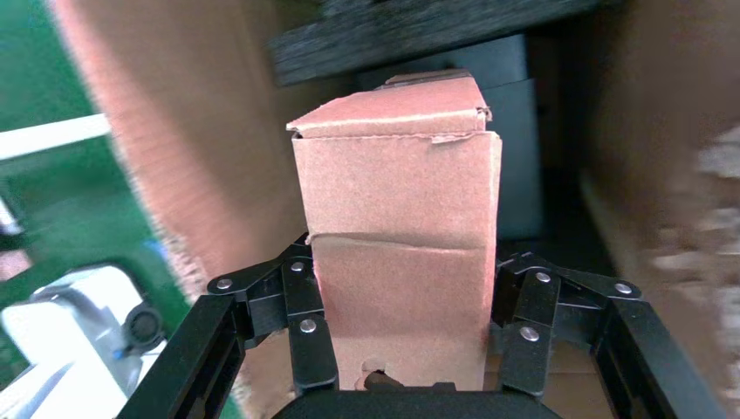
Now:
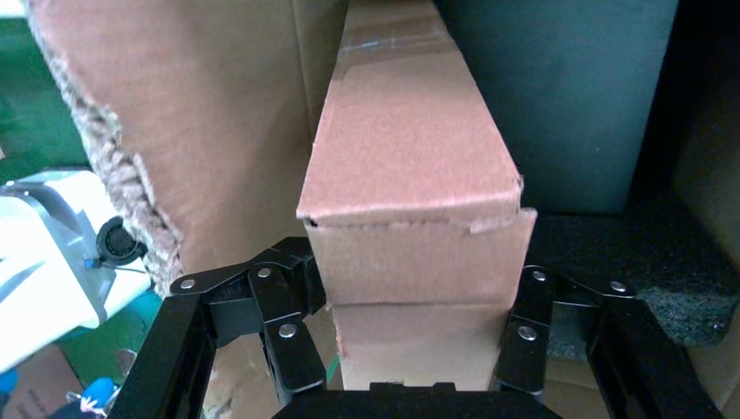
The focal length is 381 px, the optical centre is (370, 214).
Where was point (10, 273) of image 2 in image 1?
[45, 376]
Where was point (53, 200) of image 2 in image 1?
[80, 299]
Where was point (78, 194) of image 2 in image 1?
[103, 290]
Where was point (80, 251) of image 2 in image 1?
[108, 344]
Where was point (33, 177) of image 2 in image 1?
[59, 281]
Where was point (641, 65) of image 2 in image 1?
[517, 134]
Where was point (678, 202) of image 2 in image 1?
[579, 218]
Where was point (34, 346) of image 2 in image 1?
out of view
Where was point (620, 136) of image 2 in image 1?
[520, 180]
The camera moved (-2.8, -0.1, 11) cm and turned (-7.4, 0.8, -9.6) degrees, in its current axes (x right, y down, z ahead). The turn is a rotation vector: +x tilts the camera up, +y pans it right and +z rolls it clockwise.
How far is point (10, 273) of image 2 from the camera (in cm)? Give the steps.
Match in image 1: (45, 376)
Lens distortion: small
Corrected for the turn = (45, 376) rotated by (7.4, -0.8, 9.6) degrees = (30, 268)
Disparity in x = 30 - 10 = 20 px
Pixels from centre = 30 - 370 = -340 px
Depth = (focal length * move right - pixels from centre * move ahead) / disparity = (381 * (-2.8) - (-340) * 11) / 20 = (-1066.8 - (-3740)) / 20 = 2673.2 / 20 = 133.7 cm
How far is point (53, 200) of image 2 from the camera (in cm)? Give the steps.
Match in image 1: (80, 299)
Lens distortion: small
Corrected for the turn = (80, 299) rotated by (7.4, -0.8, 9.6) degrees = (69, 200)
Disparity in x = 69 - 53 = 16 px
Pixels from centre = 69 - 370 = -301 px
Depth = (focal length * move right - pixels from centre * move ahead) / disparity = (381 * (-2.8) - (-301) * 11) / 16 = (-1066.8 - (-3311)) / 16 = 2244.2 / 16 = 140.3 cm
